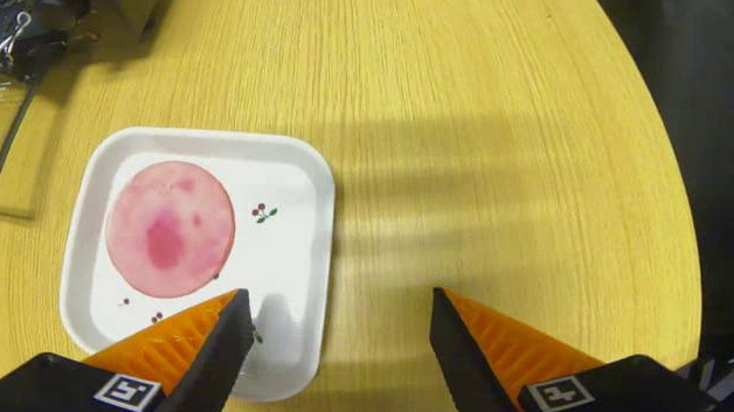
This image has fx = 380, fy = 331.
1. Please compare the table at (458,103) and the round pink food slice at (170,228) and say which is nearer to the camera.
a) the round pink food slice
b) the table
a)
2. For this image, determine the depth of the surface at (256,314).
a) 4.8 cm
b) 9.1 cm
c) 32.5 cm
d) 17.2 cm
d)
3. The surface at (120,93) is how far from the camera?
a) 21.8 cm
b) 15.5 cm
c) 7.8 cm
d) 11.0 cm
a)
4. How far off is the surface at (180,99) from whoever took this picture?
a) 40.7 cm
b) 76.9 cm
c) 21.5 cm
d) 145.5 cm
c)
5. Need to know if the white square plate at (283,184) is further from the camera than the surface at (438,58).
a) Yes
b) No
b)
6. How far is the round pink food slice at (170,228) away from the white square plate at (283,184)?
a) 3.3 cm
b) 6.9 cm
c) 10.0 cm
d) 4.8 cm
b)
